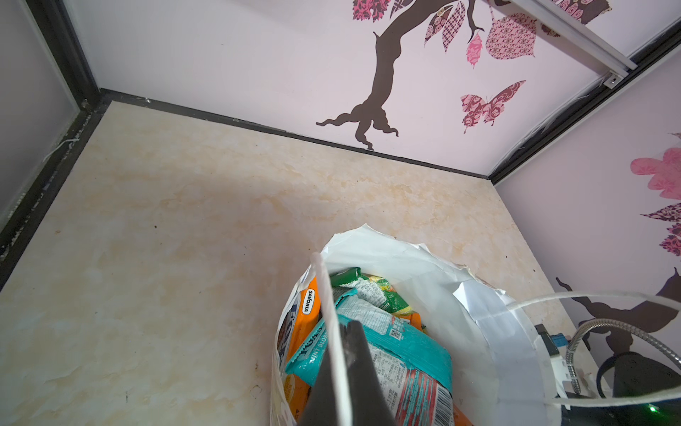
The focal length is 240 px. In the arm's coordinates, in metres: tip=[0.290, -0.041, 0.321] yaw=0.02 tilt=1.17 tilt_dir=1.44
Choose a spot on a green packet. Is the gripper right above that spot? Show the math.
Green packet: pixel (377, 291)
Spot straight below the gripper: (261, 389)
Offset right in the picture ≈ 0.116 m
Offset up in the picture ≈ 0.093 m
Picture right, in the arm's axes = (cos(yaw), sin(yaw)) = (cos(0.02), sin(0.02)) = (1.000, 0.020)
Picture up, in the arm's axes = (-sin(yaw), cos(yaw)) = (-0.020, 1.000)
Move = offset right × picture right + offset up × picture up = 0.116 × (1.000, 0.020) + 0.093 × (-0.020, 1.000) = (0.114, 0.095) m
Goal = tip + move = (0.290, -0.041) + (0.114, 0.095) = (0.404, 0.054) m
Length of the move = √(0.114² + 0.095²) = 0.148 m
Lined up (within 0.02 m)? 0.148 ≥ 0.02, so no
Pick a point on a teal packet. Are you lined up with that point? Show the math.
Teal packet: pixel (391, 333)
Spot straight below the gripper: (261, 389)
Offset right in the picture ≈ 0.109 m
Offset up in the picture ≈ 0.039 m
Picture right, in the arm's axes = (cos(yaw), sin(yaw)) = (cos(0.02), sin(0.02)) = (1.000, 0.020)
Picture up, in the arm's axes = (-sin(yaw), cos(yaw)) = (-0.020, 1.000)
Move = offset right × picture right + offset up × picture up = 0.109 × (1.000, 0.020) + 0.039 × (-0.020, 1.000) = (0.108, 0.041) m
Goal = tip + move = (0.290, -0.041) + (0.108, 0.041) = (0.398, 0.000) m
Length of the move = √(0.108² + 0.041²) = 0.116 m
Lined up (within 0.02 m)? 0.116 ≥ 0.02, so no
